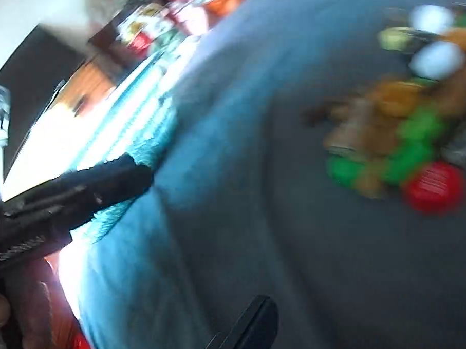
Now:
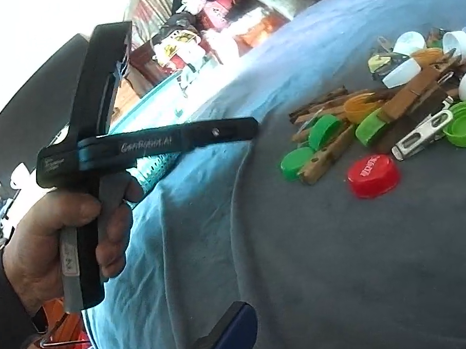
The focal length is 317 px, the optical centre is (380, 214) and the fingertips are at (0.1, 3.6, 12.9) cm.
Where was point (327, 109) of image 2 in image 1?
[359, 99]
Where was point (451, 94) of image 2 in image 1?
out of view
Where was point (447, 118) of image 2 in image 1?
out of view
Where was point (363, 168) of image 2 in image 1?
[428, 180]
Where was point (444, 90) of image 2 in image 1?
out of view
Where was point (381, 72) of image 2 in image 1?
[405, 52]
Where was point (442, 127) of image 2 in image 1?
out of view
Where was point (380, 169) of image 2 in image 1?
[450, 183]
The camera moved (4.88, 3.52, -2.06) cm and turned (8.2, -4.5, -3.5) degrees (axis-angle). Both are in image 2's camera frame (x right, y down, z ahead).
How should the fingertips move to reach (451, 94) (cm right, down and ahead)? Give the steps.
In image 1: out of view, so can't triangulate
Depth by eye ≈ 19.8 cm
Right of the camera ≈ 4.8 cm
Down from the camera ≈ -8.1 cm
Offset = (right, down, depth) − fingertips = (4.8, -8.1, 19.8) − (0.1, 3.6, 12.9) = (4.7, -11.7, 6.9) cm
Would closing now pinch that exact spot? no
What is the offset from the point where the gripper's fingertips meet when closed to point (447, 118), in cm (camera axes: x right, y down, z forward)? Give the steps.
In image 1: out of view, so can't triangulate
Depth by eye ≈ 18.1 cm
Right of the camera ≈ 4.0 cm
Down from the camera ≈ -5.7 cm
Offset = (right, down, depth) − fingertips = (4.0, -5.7, 18.1) − (0.1, 3.6, 12.9) = (3.9, -9.3, 5.2) cm
Would closing now pinch that exact spot? no
